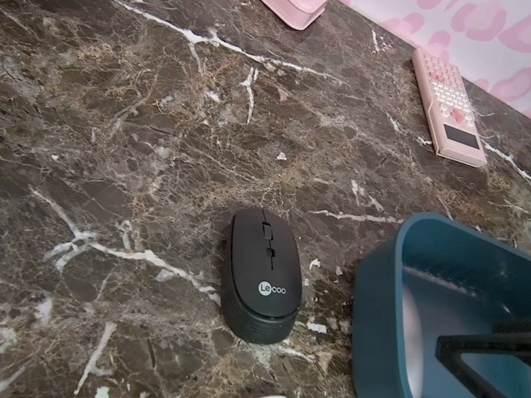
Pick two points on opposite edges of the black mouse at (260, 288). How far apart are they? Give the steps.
Actual span ~ 9.4 cm
Endpoints: (256, 343), (267, 210)
Span in the image = sqrt((267 - 256)**2 + (343 - 210)**2) = 133 px
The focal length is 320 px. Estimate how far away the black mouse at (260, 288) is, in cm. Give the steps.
Distance = focal length * actual span / span in the image = 320 * 9.4 / 133 = 22.6 cm
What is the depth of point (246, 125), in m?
0.301
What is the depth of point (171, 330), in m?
0.214
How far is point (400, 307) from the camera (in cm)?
20.6
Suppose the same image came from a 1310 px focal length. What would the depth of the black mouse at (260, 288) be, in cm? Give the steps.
Distance = focal length * actual span / span in the image = 1310 * 9.4 / 133 = 92.6 cm
